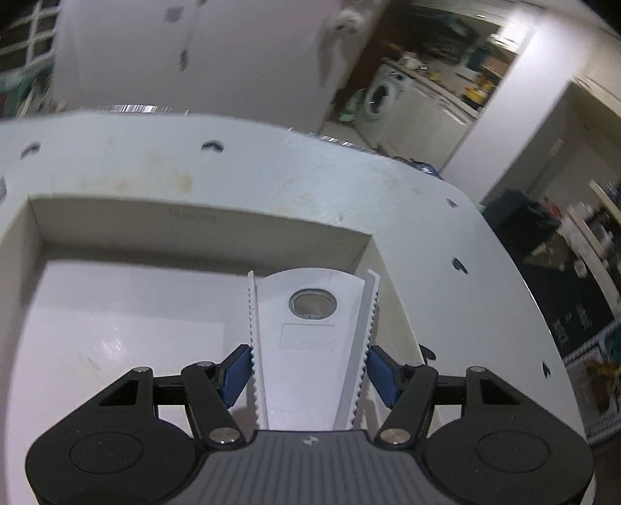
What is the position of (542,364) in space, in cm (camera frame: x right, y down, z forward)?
(33.3, 11.5, 30.3)

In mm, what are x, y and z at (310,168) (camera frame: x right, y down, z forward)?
(1, -147, 352)

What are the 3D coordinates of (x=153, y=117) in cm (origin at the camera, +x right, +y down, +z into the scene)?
(-21.9, -23.3, 31.4)

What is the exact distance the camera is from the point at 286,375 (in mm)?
131

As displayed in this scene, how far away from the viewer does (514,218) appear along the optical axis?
0.485 meters

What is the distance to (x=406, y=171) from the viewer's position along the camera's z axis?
1.569ft

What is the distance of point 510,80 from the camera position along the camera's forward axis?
1.101 meters

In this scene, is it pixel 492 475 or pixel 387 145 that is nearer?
pixel 492 475

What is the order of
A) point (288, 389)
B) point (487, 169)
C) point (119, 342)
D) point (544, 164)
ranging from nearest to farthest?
point (288, 389) → point (119, 342) → point (544, 164) → point (487, 169)

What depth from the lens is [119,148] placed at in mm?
252

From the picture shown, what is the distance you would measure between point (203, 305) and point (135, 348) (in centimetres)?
5.5

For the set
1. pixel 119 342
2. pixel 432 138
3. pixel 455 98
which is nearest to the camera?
pixel 119 342

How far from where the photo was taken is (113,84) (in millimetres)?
667

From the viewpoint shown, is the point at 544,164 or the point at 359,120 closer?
the point at 544,164

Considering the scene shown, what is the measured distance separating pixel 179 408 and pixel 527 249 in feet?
2.827

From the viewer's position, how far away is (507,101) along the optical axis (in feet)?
3.793

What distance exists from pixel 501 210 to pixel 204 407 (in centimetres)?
62.3

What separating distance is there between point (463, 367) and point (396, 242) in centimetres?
15.8

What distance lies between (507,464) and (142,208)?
0.211 metres

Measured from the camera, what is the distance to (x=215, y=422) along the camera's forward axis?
0.065m

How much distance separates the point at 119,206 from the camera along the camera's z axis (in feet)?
0.506

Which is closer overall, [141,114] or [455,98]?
[141,114]

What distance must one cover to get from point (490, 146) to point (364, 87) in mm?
1813
